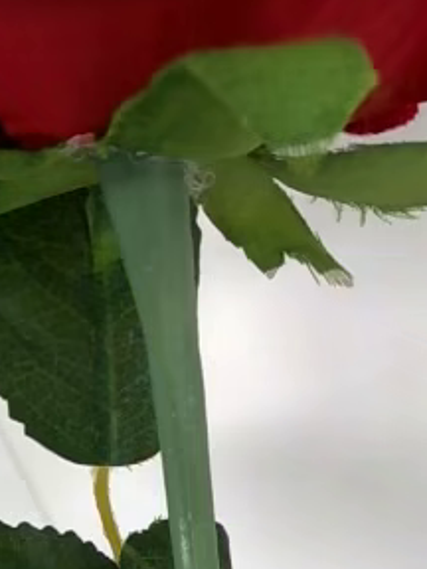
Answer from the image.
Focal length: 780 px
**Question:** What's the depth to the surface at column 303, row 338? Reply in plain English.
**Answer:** The surface at column 303, row 338 is at a depth of 0.183 meters.

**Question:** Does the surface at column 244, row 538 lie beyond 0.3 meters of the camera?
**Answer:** no

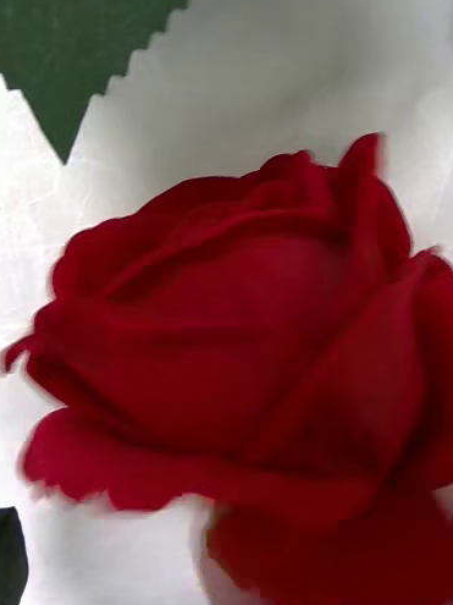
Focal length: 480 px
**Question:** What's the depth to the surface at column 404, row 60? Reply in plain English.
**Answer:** The surface at column 404, row 60 is at a depth of 0.126 meters.

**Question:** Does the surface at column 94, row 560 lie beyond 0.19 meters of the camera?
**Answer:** no

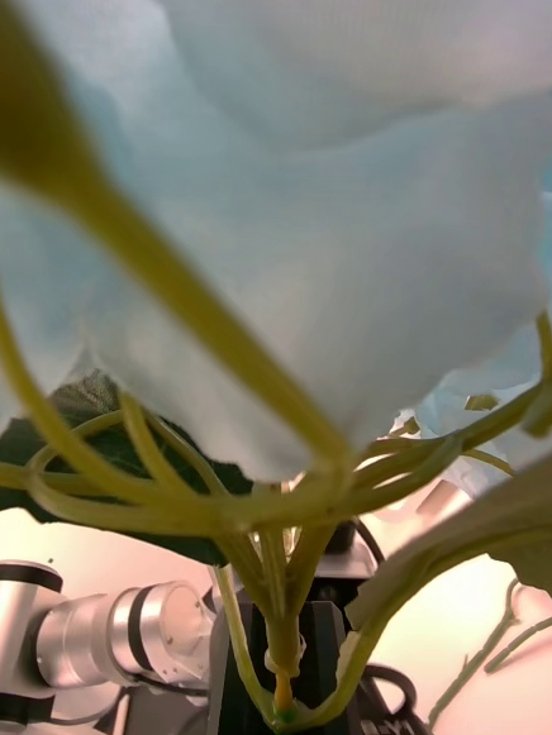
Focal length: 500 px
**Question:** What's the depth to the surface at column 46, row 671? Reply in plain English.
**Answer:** The surface at column 46, row 671 is at a depth of 0.382 meters.

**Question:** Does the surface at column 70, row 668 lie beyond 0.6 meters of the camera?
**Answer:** no

